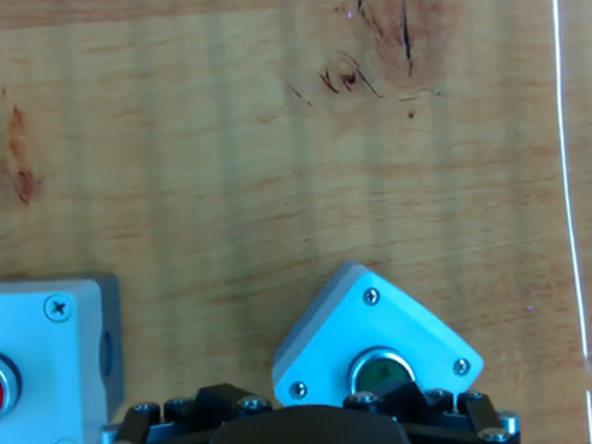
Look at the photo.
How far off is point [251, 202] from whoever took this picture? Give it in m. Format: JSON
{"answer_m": 0.357}
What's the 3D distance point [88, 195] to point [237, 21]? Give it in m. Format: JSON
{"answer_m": 0.125}
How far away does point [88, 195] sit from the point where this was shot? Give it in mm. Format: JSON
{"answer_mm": 352}
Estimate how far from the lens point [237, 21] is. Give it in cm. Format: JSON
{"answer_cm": 35.3}
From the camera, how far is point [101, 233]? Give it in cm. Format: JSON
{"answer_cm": 35.3}
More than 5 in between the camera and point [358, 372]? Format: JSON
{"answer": true}
